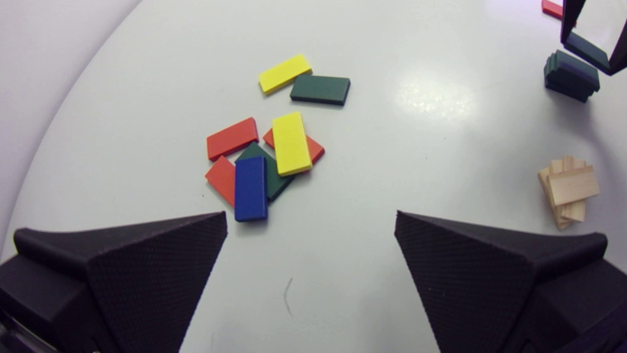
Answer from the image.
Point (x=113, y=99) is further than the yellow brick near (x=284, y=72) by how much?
8 cm
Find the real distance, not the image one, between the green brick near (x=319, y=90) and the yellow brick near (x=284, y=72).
4 cm
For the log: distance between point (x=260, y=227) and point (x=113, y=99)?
29 cm
